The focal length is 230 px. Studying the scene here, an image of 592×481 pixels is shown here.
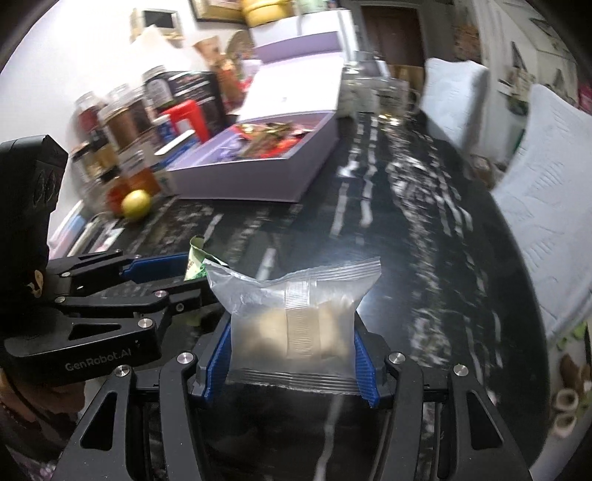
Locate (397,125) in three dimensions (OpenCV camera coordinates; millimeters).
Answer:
(237, -284, 412)

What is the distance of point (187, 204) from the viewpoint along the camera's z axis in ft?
1.098

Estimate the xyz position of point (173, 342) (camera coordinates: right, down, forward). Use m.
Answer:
(-0.102, 0.078, 0.169)

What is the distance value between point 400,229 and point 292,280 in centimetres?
15.1

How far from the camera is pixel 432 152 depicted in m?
0.305

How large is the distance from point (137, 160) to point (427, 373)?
468 millimetres

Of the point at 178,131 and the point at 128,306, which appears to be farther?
the point at 178,131

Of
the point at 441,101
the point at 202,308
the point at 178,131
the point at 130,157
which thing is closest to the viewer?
the point at 202,308

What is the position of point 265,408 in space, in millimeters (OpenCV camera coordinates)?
(-17, 101, 122)

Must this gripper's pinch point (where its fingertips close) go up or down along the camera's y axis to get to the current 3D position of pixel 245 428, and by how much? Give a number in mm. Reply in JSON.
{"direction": "down", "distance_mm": 77}

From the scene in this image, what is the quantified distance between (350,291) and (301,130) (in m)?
0.324

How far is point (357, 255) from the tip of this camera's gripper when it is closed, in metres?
0.093

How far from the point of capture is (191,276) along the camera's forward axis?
0.153 meters

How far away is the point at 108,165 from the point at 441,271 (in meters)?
0.622

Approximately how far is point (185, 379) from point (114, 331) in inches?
1.43

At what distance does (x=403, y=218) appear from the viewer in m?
0.214

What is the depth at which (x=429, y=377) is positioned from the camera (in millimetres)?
62

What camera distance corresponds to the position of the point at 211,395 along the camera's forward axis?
0.064 meters

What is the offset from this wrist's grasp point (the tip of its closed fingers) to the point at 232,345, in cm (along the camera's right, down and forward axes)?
(-2.9, 0.7, -3.0)

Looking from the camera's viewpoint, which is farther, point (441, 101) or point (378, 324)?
point (441, 101)

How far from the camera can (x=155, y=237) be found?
11.51 inches

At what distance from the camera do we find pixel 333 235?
217 millimetres

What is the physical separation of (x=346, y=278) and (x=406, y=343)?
80 millimetres

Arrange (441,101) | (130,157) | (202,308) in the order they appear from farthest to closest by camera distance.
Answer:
1. (441,101)
2. (130,157)
3. (202,308)

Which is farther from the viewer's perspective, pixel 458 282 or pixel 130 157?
pixel 130 157

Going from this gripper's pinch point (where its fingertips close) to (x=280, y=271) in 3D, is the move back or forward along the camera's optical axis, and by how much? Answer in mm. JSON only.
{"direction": "forward", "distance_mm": 71}

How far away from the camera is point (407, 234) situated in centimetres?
19.8
